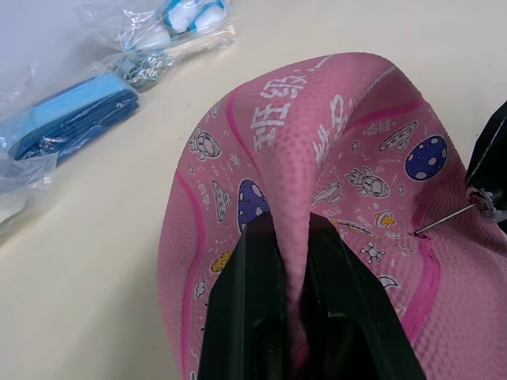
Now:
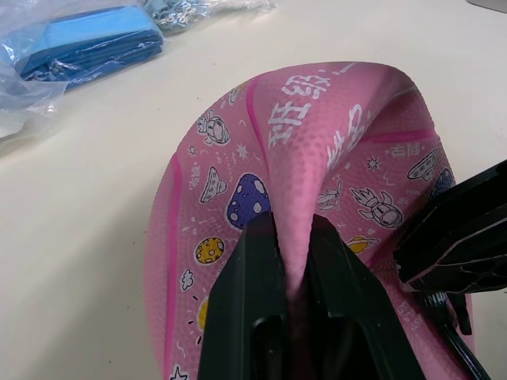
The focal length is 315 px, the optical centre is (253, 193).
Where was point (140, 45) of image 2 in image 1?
[118, 105]
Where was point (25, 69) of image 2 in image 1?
[18, 152]
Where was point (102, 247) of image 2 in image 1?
[117, 296]
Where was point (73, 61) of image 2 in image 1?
[60, 134]
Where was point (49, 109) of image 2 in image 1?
[45, 181]
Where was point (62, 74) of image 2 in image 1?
[52, 148]
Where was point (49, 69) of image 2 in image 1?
[39, 147]
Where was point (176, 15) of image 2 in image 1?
[145, 71]
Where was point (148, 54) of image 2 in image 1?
[127, 111]
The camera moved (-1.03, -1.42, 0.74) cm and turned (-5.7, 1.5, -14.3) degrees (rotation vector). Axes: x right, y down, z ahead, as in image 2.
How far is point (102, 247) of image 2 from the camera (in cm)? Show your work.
Same point in image 1: (117, 296)
Lens distortion: small
Corrected for the turn = (117, 296) rotated by (5.7, -1.5, 14.3) degrees = (93, 227)
Disparity in y = 227 − 247 = -20 px
Pixels from centre = 227 − 193 = 34 px
Depth = (focal length × move down − pixels from centre × move ahead) / disparity = (315 × (-1.42) − 34 × 0.74) / (-20) = (-447.3 − 25.16) / (-20) = -472.46 / (-20) = 23.6 cm
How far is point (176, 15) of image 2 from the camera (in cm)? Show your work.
Same point in image 1: (145, 71)
Lens distortion: small
Corrected for the turn = (145, 71) rotated by (5.7, -1.5, 14.3) degrees = (170, 7)
Disparity in y = 7 − 15 = -8 px, too small to triangulate
Estimated depth ≈ 47.2 cm
